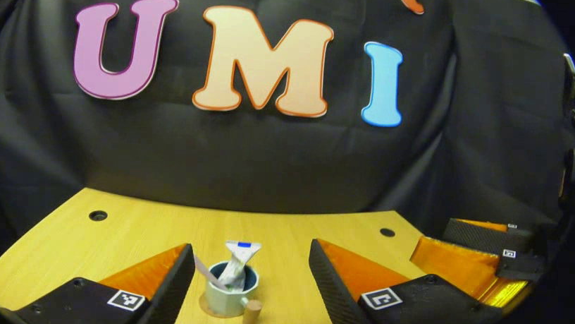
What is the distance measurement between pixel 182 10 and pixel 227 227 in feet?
2.16

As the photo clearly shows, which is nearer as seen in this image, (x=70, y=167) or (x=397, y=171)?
(x=70, y=167)

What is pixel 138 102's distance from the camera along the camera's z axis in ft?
1.50

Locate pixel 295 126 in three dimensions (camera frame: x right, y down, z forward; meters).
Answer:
(0.023, -0.107, 0.589)

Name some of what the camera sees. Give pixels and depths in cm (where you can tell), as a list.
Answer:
- toothbrush (207, 272)
- short wooden handle (252, 314)
- thin round coaster (206, 308): 30.2 cm
- white toothpaste tube (241, 260)

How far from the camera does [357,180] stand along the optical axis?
27.97 inches

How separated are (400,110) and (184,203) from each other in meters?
0.75

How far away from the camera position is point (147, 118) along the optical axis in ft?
1.58

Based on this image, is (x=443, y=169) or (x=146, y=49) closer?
(x=146, y=49)

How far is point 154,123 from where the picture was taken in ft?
1.62

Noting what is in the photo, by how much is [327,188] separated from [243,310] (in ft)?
1.57

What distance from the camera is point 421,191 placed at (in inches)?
31.24

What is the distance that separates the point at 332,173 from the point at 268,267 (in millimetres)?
362

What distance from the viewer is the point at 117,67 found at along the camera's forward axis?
1.288ft

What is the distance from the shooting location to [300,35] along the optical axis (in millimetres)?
498

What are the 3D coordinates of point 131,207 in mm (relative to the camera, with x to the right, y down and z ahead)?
(-434, 156, 517)

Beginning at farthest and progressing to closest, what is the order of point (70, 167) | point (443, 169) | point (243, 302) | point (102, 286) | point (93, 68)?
1. point (443, 169)
2. point (70, 167)
3. point (93, 68)
4. point (243, 302)
5. point (102, 286)

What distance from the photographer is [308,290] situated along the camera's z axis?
0.42 metres
